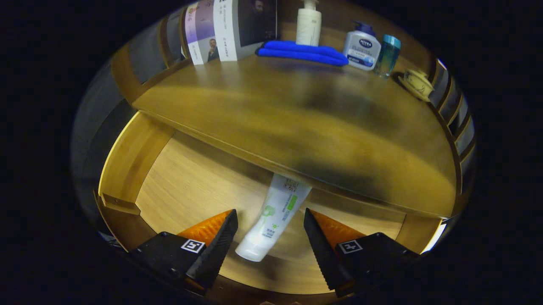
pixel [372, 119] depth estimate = 92 millimeters
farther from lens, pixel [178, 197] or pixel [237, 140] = pixel [178, 197]
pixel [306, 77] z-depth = 120 millimeters
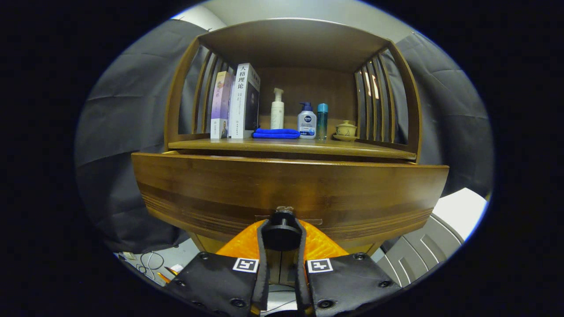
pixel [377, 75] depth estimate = 297 millimeters
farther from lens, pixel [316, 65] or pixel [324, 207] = pixel [316, 65]
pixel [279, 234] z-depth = 106 millimeters
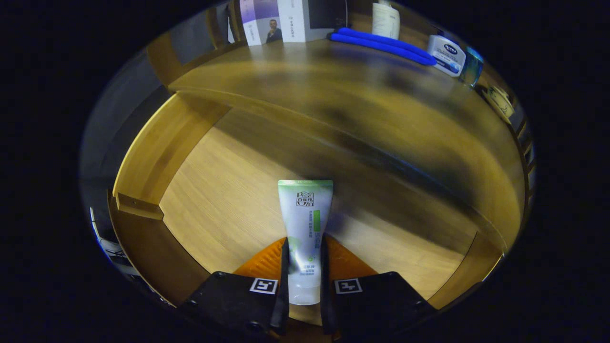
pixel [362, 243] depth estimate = 142 millimeters
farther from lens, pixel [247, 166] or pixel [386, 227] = pixel [247, 166]
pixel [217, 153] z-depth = 193 millimeters
